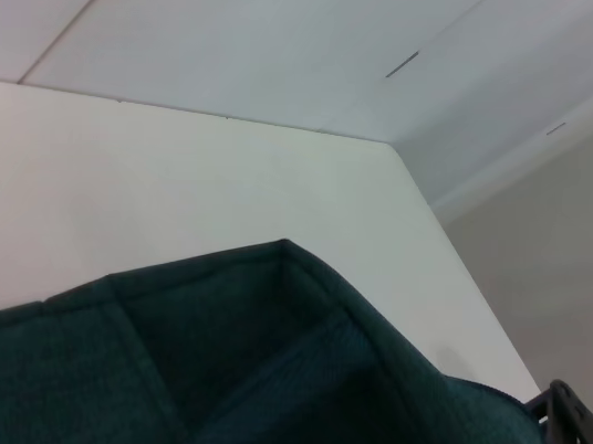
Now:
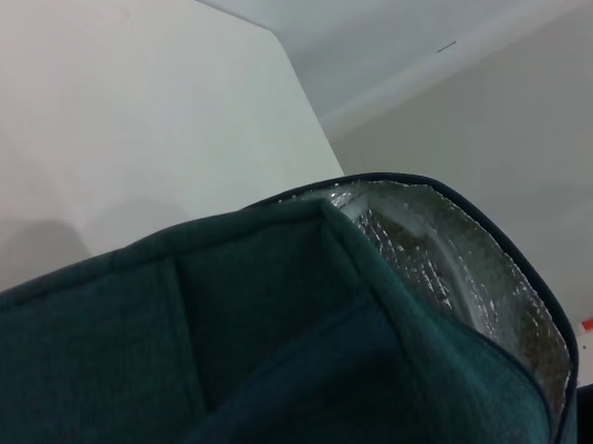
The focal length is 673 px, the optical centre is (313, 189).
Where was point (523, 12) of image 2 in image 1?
out of view
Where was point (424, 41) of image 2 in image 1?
[530, 129]
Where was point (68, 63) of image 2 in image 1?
[241, 207]
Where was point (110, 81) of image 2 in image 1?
[270, 214]
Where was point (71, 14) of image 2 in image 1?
[240, 168]
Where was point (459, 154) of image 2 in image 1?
[582, 227]
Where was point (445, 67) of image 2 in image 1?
[557, 147]
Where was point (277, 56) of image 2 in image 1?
[394, 165]
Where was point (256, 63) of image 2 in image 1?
[377, 175]
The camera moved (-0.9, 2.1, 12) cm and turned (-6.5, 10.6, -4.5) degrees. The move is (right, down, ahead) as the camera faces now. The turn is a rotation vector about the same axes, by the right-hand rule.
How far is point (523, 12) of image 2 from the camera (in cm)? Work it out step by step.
Match in image 1: out of view, so can't triangulate
Estimated depth ≈ 119.8 cm
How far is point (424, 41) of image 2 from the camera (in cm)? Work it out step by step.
Match in image 1: (530, 129)
Lens distortion: small
Without the rotation = (530, 129) rotated by (6.5, -10.6, 4.5) degrees = (408, 67)
Parallax in y = 67 - 41 = 26 px
Pixels from centre = 67 - 189 = -122 px
Depth = (focal length × move down - pixels from centre × move ahead) / parallax = (673 × 2.1 - (-122) × 12) / 26 = (1413.3 - (-1464)) / 26 = 2877.3 / 26 = 110.7 cm
